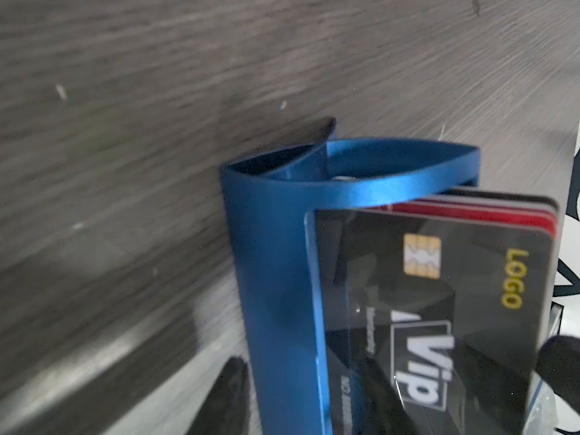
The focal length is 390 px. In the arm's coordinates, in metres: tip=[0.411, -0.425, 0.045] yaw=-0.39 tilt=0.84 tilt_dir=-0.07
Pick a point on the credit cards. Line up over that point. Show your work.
Credit cards: pixel (439, 285)
Spot straight below the gripper: (270, 373)
Error right in the picture ≈ 0.024 m
Error up in the picture ≈ 0.025 m
Picture right, in the arm's axes = (cos(yaw), sin(yaw)) = (cos(-0.39), sin(-0.39)) = (0.925, -0.380)
Picture up, in the arm's axes = (-sin(yaw), cos(yaw)) = (0.380, 0.925)
Move = error right × picture right + error up × picture up = 0.024 × (0.925, -0.380) + 0.025 × (0.380, 0.925) = (0.032, 0.014) m
Target = tip + move = (0.411, -0.425) + (0.032, 0.014) = (0.443, -0.411) m
Length of the move = √(0.032² + 0.014²) = 0.035 m
Lined up before the move (within 0.02 m)? 0.035 ≥ 0.02, so no
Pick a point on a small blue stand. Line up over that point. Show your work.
Small blue stand: pixel (270, 279)
Spot straight below the gripper: (270, 373)
Error right in the picture ≈ 0.000 m
Error up in the picture ≈ 0.025 m
Picture right, in the arm's axes = (cos(yaw), sin(yaw)) = (cos(-0.39), sin(-0.39)) = (0.925, -0.380)
Picture up, in the arm's axes = (-sin(yaw), cos(yaw)) = (0.380, 0.925)
Move = error right × picture right + error up × picture up = 0.000 × (0.925, -0.380) + 0.025 × (0.380, 0.925) = (0.010, 0.023) m
Target = tip + move = (0.411, -0.425) + (0.010, 0.023) = (0.421, -0.402) m
Length of the move = √(0.010² + 0.023²) = 0.025 m
Lined up before the move (within 0.02 m)? 0.025 ≥ 0.02, so no
